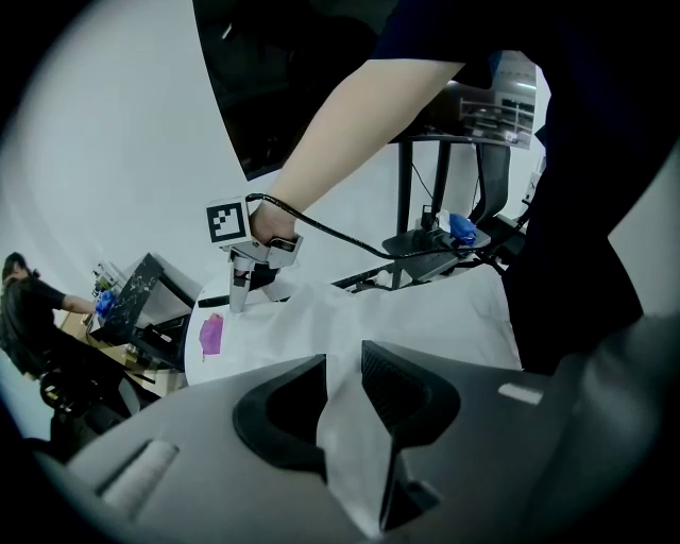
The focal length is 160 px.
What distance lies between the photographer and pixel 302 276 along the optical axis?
1.06 metres

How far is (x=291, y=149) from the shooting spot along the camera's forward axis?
0.25 meters

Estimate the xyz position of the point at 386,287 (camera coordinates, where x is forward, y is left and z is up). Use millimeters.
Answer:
(1059, -294, -141)

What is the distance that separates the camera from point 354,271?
1162mm

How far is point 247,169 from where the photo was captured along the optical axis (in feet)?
0.81

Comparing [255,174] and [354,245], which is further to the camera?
[354,245]

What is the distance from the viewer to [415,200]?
0.92 meters

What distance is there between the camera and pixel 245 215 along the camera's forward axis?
207 mm

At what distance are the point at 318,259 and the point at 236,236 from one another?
797 mm

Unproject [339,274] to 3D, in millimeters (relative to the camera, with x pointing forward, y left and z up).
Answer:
(1138, 22, -58)

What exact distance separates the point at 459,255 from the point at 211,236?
2.309ft

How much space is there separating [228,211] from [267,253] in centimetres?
8.5

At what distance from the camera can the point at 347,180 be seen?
73.5cm

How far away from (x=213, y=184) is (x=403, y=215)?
836 millimetres

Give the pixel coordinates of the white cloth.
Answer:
[425, 318]

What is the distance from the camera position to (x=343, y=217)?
0.86m

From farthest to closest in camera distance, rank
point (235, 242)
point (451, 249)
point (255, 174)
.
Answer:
point (451, 249) → point (255, 174) → point (235, 242)

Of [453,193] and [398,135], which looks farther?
[453,193]
